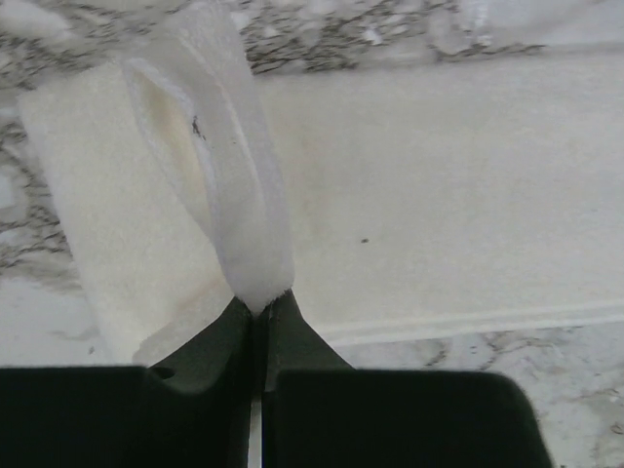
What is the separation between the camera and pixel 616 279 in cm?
26.6

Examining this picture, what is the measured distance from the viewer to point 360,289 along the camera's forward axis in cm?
25.4

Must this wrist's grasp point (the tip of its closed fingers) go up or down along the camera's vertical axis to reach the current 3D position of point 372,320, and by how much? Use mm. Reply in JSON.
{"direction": "down", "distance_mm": 33}

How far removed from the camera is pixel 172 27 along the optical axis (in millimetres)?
196

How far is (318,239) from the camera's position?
9.46 inches

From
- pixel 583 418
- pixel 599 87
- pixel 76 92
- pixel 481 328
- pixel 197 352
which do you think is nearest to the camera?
pixel 197 352

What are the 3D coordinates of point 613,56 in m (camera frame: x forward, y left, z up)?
(0.221, -0.150, 0.089)

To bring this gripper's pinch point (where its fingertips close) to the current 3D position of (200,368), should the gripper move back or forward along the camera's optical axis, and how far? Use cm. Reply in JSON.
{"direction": "back", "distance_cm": 7.4}

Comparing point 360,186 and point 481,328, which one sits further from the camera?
point 481,328

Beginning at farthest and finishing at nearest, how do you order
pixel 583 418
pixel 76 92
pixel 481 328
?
1. pixel 583 418
2. pixel 481 328
3. pixel 76 92

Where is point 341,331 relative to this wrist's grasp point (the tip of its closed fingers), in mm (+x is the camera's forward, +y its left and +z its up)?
(115, -35, -40)

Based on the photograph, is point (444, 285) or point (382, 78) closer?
point (382, 78)

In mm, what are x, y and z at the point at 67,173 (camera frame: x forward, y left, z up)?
(214, 129, 32)

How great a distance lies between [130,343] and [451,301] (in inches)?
7.85

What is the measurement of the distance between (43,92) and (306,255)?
0.160 metres

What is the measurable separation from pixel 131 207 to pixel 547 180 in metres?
0.228

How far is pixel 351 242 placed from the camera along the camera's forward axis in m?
0.243

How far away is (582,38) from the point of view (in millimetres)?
217

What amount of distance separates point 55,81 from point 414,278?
22.0 centimetres

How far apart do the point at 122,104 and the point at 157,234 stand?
6.9 centimetres

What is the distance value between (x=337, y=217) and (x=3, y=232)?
0.187 metres

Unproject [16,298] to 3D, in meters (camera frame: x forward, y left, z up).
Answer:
(0.237, 0.176, -0.038)

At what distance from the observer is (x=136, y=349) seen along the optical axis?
25.4 cm

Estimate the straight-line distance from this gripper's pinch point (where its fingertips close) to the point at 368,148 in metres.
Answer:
0.111

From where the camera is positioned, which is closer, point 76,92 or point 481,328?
point 76,92

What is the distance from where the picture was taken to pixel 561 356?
0.285 metres

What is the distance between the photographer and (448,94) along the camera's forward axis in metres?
0.220
